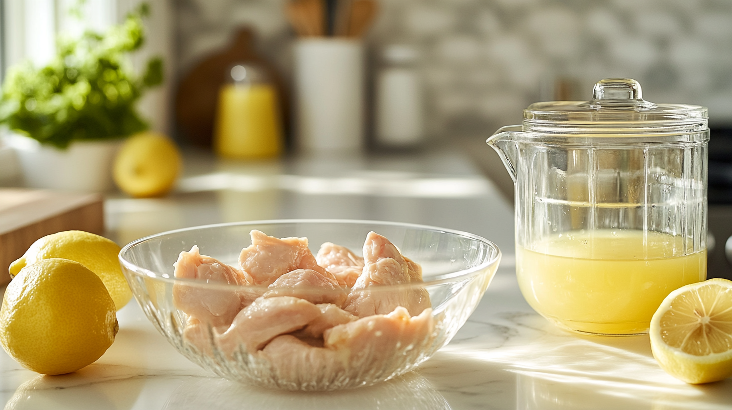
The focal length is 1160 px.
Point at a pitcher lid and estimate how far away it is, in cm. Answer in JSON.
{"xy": [614, 110], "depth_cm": 72.6}
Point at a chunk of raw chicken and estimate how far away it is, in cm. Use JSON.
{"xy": [351, 347], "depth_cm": 62.5}
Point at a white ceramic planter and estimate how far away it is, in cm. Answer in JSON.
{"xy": [67, 163], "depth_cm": 135.1}
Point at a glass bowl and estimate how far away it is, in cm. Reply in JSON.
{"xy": [301, 360], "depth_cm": 62.6}
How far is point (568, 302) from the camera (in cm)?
73.4
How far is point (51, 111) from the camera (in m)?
1.323
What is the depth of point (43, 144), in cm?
134.4
